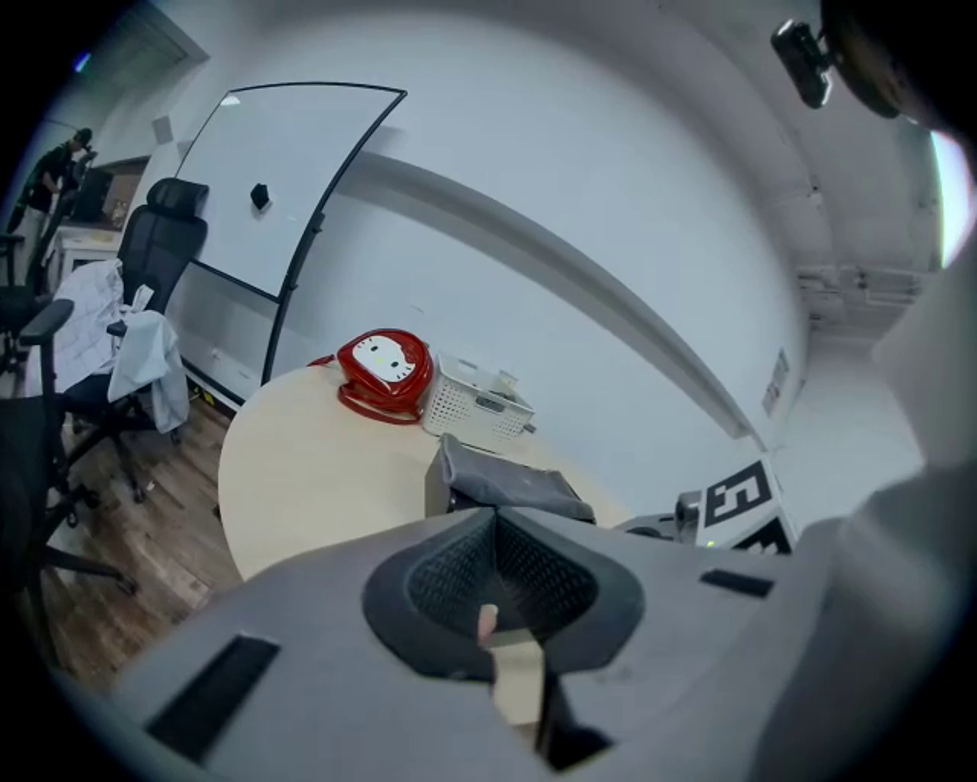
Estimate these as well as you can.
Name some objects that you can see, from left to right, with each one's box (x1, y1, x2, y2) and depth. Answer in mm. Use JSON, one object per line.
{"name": "red hello kitty bag", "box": [310, 330, 434, 425], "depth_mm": 466}
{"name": "white plastic basket", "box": [421, 354, 534, 454], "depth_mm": 488}
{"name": "gray fabric pouch", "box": [438, 434, 595, 522], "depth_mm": 274}

